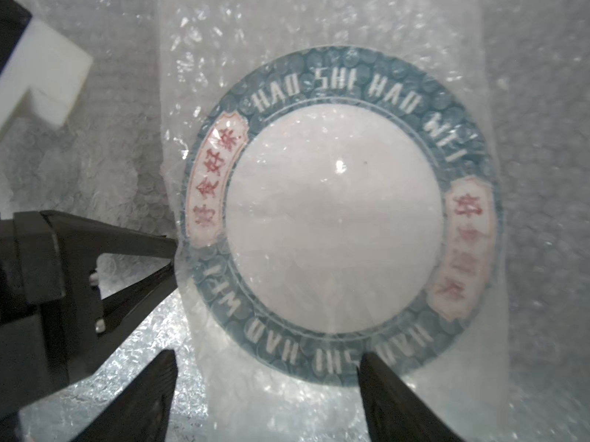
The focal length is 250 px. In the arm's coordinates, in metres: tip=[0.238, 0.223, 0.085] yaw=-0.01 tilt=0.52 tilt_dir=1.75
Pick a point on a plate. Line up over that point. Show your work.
Plate: pixel (341, 214)
Going straight down, the gripper lands at: (286, 310)
Offset right in the picture ≈ 0.033 m
Offset up in the picture ≈ 0.057 m
Picture right, in the arm's axes = (cos(yaw), sin(yaw)) = (cos(-0.01), sin(-0.01)) = (1.000, -0.010)
Picture up, in the arm's axes = (-sin(yaw), cos(yaw)) = (0.010, 1.000)
Move = offset right × picture right + offset up × picture up = 0.033 × (1.000, -0.010) + 0.057 × (0.010, 1.000) = (0.034, 0.057) m
Goal = tip + move = (0.238, 0.223) + (0.034, 0.057) = (0.272, 0.280) m
Distance to move = √(0.034² + 0.057²) = 0.066 m
Already lined up (within 0.02 m)? 0.066 ≥ 0.02, so no
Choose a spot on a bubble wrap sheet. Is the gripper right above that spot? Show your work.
Bubble wrap sheet: pixel (560, 46)
Going straight down, the gripper lands at: (286, 310)
Offset right in the picture ≈ 0.166 m
Offset up in the picture ≈ 0.155 m
Picture right, in the arm's axes = (cos(yaw), sin(yaw)) = (cos(-0.01), sin(-0.01)) = (1.000, -0.010)
Picture up, in the arm's axes = (-sin(yaw), cos(yaw)) = (0.010, 1.000)
Move = offset right × picture right + offset up × picture up = 0.166 × (1.000, -0.010) + 0.155 × (0.010, 1.000) = (0.168, 0.153) m
Goal = tip + move = (0.238, 0.223) + (0.168, 0.153) = (0.406, 0.376) m
Distance to move = √(0.168² + 0.153²) = 0.227 m
Lined up (within 0.02 m)? 0.227 ≥ 0.02, so no
